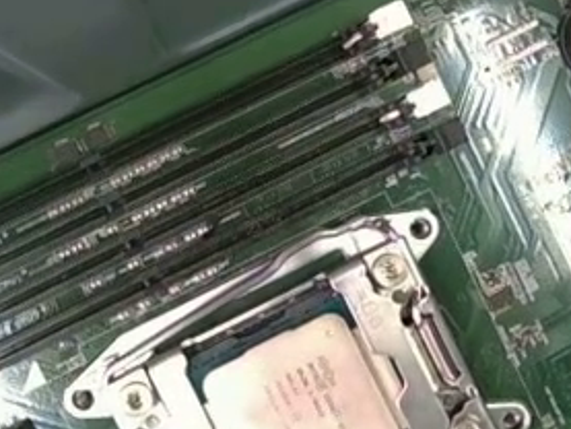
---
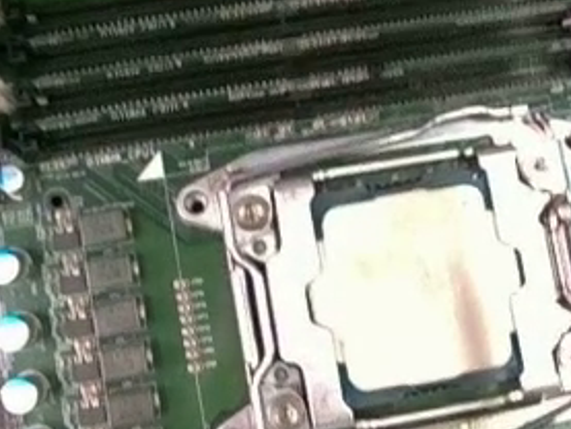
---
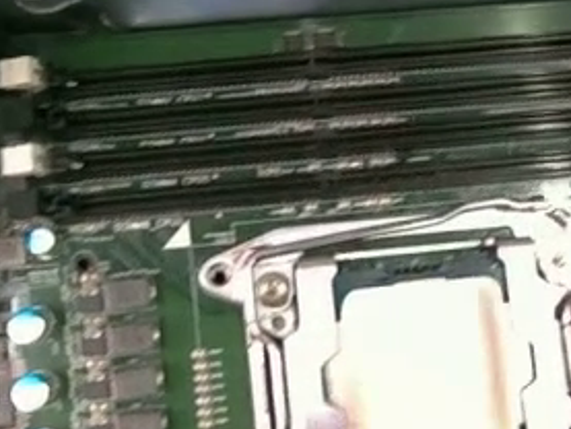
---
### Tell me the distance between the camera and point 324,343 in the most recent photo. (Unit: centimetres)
About 19.5 centimetres.

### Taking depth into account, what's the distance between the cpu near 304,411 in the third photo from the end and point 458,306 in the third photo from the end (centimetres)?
About 4.8 centimetres.

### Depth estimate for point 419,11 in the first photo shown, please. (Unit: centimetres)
About 20.9 centimetres.

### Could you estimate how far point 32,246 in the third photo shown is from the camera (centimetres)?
About 19.2 centimetres.

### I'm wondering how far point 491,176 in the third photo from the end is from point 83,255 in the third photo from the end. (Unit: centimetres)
About 10.6 centimetres.

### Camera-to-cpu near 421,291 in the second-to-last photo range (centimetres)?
About 19.0 centimetres.

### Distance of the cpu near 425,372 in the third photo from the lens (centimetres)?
About 19.3 centimetres.

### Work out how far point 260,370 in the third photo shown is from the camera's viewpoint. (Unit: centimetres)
About 19.5 centimetres.

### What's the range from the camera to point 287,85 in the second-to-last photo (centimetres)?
About 20.0 centimetres.

